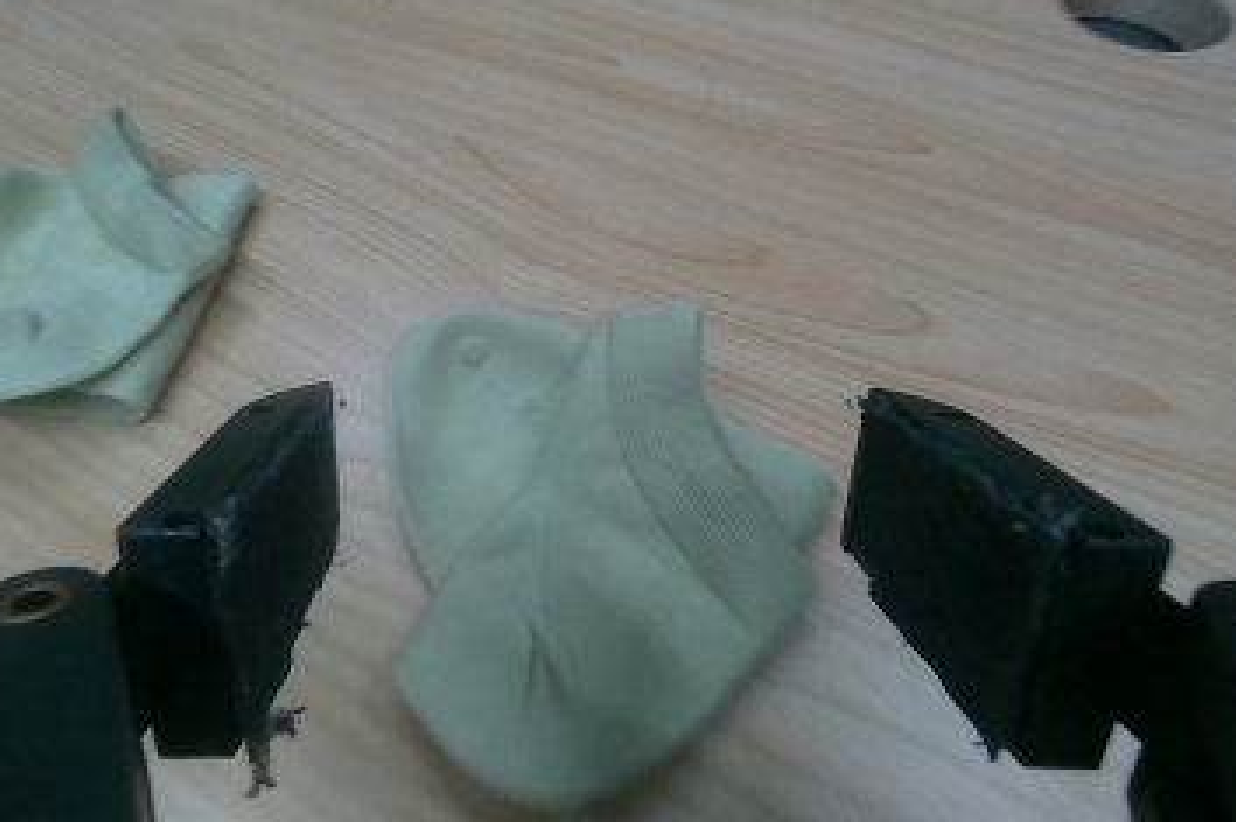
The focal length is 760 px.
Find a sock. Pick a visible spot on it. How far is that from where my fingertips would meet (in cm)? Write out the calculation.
Where the fingertips would meet: at (576, 460), depth ≈ 11.2 cm
Sock: at (614, 515), depth ≈ 14.7 cm
Forward = object depth - fingertip depth = 14.7 - 11.2 = 3.5 cm
Right of the fingertips ≈ 1.0 cm
Down from the fingertips ≈ 1.3 cm
Distance = sqrt(forward^2 + right^2 + down^2) = sqrt(3.5^2 + 1.0^2 + 1.3^2) = 3.9 cm
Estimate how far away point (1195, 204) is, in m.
0.199
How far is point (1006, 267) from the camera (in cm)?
19.1
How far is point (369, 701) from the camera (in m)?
0.143
